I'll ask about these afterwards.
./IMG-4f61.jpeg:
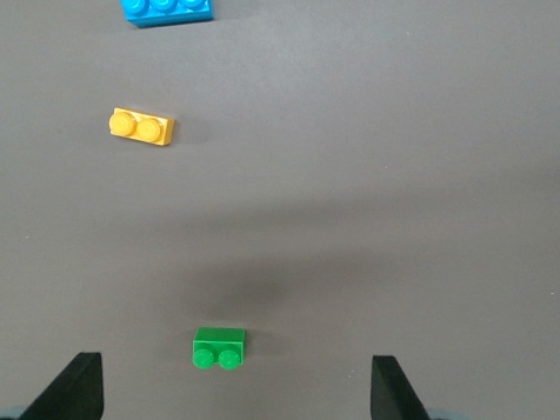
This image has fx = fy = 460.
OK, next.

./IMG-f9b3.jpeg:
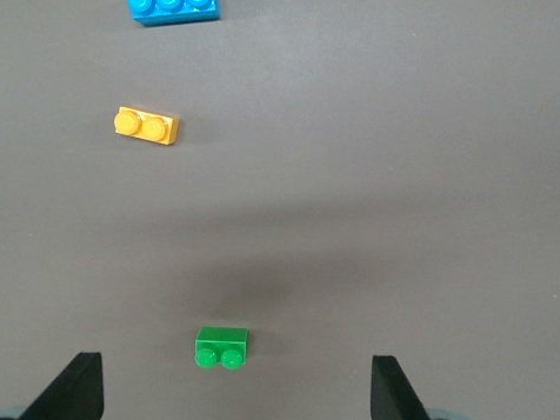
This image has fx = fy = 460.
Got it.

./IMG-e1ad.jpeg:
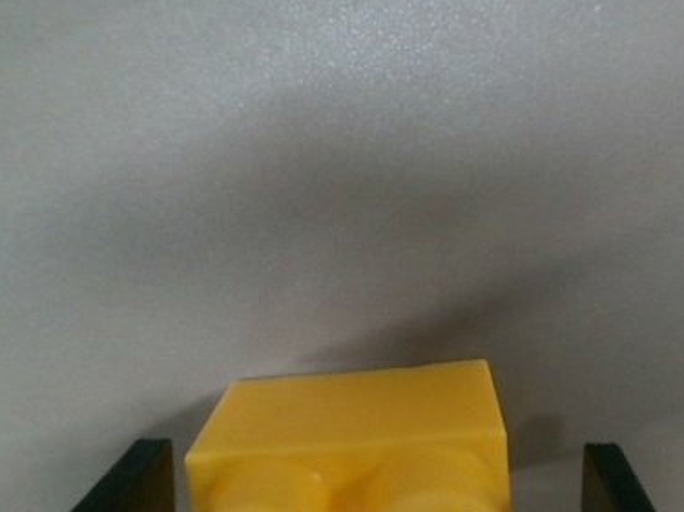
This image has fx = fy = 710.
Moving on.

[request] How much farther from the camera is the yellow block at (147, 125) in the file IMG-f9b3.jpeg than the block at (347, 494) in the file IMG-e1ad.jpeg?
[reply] 376 millimeters.
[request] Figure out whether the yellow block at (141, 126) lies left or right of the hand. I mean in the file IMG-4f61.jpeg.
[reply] Left.
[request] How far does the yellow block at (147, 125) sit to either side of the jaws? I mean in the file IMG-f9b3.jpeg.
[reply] 126 millimeters left.
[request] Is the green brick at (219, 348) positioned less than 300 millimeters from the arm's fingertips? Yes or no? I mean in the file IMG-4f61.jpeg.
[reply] No.
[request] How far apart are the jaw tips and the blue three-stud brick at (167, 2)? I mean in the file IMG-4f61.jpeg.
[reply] Around 427 millimeters.
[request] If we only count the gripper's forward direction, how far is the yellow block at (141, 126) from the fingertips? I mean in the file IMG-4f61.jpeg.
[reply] Around 358 millimeters.
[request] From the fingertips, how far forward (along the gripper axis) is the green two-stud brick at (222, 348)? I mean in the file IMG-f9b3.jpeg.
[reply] Around 386 millimeters.
